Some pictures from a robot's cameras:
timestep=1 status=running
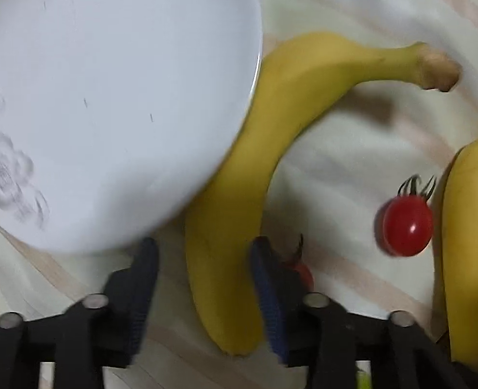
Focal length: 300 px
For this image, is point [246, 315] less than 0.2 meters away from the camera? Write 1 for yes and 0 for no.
1

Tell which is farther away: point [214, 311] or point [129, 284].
Point [214, 311]

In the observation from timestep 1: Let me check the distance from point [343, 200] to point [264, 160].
0.049 meters

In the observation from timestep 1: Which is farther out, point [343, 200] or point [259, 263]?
Point [343, 200]

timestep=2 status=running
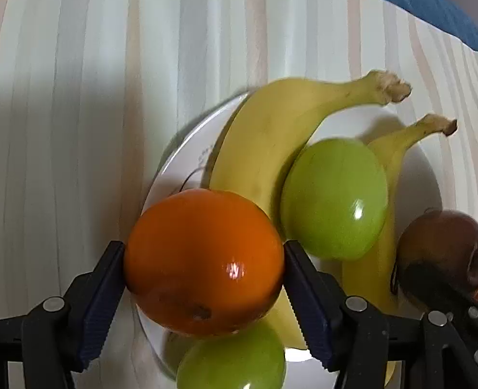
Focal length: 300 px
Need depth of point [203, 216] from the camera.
0.093 meters

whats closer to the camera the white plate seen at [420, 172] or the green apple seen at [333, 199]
The green apple

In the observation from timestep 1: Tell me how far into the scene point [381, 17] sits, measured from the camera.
0.133 meters

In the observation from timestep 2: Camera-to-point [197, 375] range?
0.107 meters

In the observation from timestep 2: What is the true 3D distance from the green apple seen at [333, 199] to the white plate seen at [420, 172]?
0.090 meters

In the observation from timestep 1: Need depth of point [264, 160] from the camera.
0.115 meters

